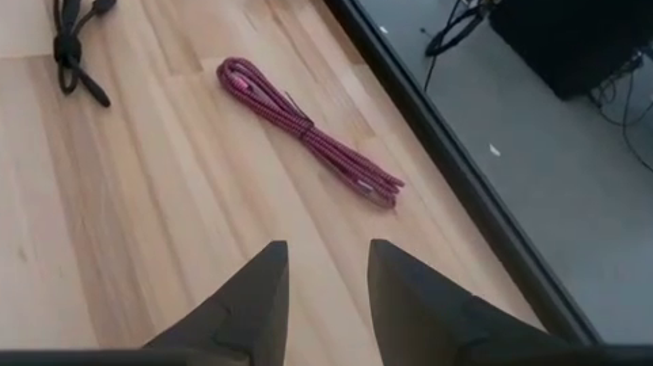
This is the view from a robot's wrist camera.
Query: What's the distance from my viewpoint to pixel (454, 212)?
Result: 356 mm
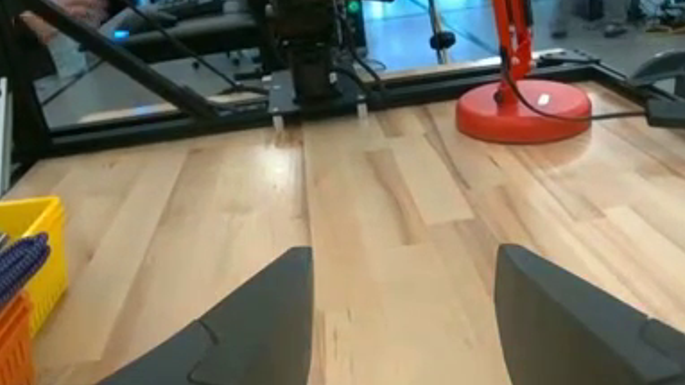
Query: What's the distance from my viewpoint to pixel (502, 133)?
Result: 603 mm
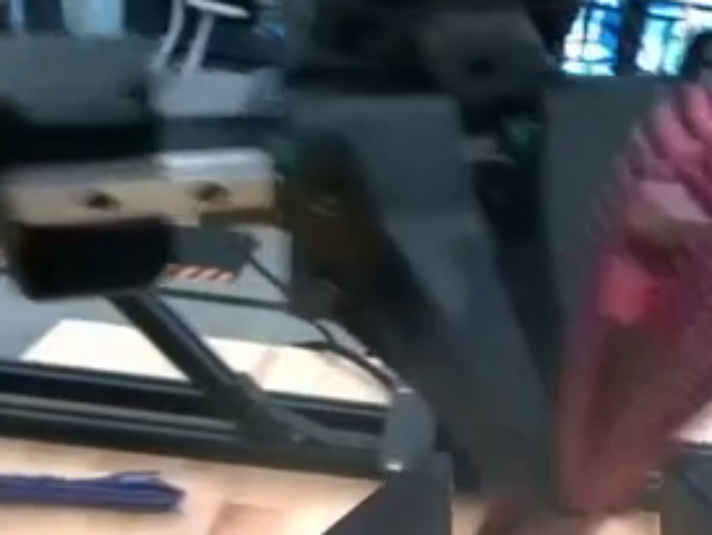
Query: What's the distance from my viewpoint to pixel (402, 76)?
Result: 175 mm
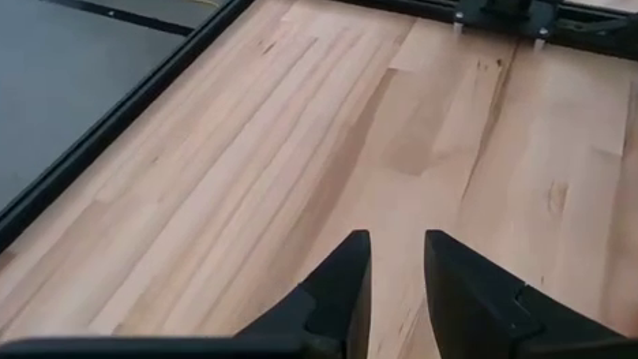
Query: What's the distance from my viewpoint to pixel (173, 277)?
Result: 410 mm
